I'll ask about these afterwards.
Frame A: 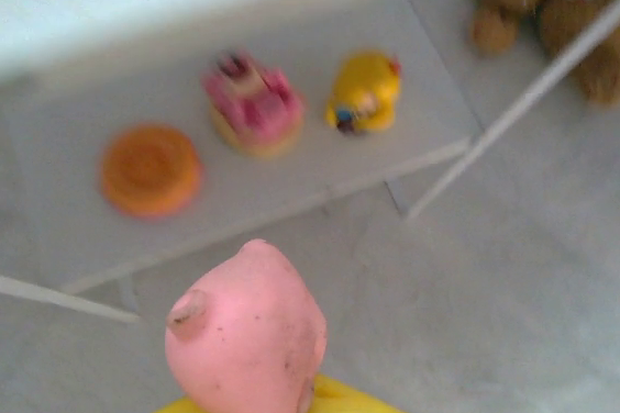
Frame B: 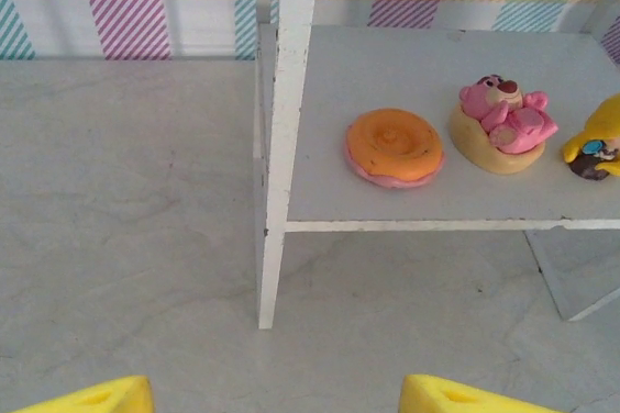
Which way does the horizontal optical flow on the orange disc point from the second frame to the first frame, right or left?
left
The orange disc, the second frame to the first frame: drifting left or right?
left
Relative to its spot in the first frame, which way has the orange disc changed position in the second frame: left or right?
right
